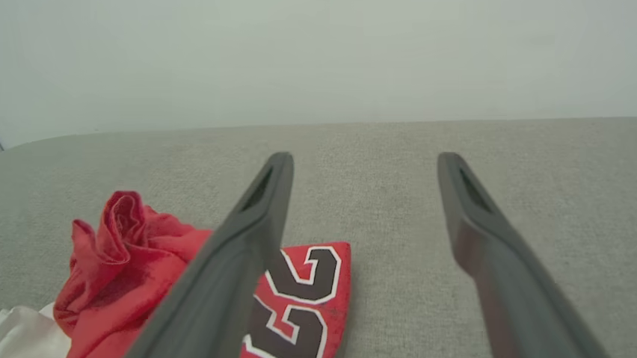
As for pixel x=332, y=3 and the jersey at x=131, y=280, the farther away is pixel x=332, y=3.
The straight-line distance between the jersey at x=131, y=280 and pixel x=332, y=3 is 51.1 cm.
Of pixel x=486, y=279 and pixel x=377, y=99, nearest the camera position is pixel x=486, y=279.
